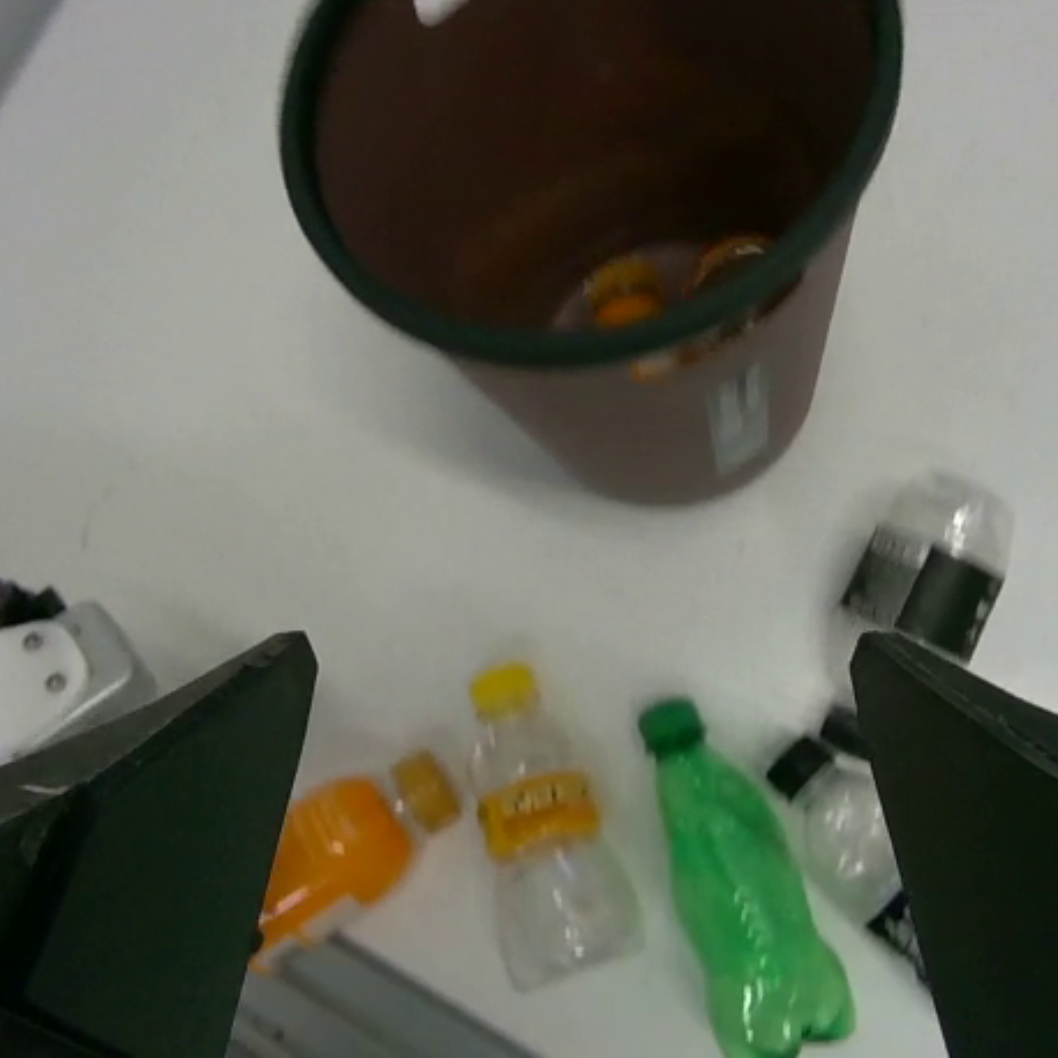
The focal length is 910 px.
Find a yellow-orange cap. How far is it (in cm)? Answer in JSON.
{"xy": [504, 689], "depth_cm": 44.6}
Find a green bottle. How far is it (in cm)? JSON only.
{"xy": [777, 982], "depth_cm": 36.4}
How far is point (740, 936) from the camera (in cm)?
37.7
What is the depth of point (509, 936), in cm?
41.6
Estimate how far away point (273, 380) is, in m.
0.556
